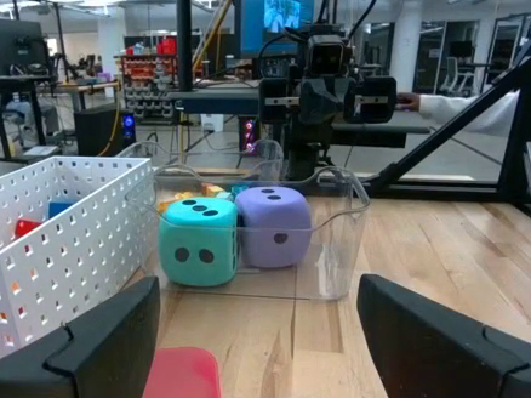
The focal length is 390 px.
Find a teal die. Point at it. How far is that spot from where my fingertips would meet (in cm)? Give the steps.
Where the fingertips would meet: pixel (262, 291), depth ≈ 11.0 cm
Teal die: pixel (197, 228), depth ≈ 41.2 cm
Forward = object depth - fingertip depth = 41.2 - 11.0 = 30.2 cm
Right of the fingertips ≈ -4.1 cm
Down from the fingertips ≈ -1.2 cm
Total distance = sqrt(forward^2 + right^2 + down^2) = sqrt(30.2^2 + (-4.1)^2 + (-1.2)^2) = 30.5 cm
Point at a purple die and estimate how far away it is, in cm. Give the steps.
Pixel: (273, 206)
Edge pixels: (270, 188), (281, 266)
Span in pixels = sqrt((281 - 270)^2 + (266 - 188)^2) = 79 px
Physical span ≈ 9.8 cm
Distance from the camera = focal length * physical span / span in pixels = 390 * 9.8 / 79 = 48.4 cm
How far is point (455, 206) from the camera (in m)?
0.673
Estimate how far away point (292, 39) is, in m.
0.583
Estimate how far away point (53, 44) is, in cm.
426.4
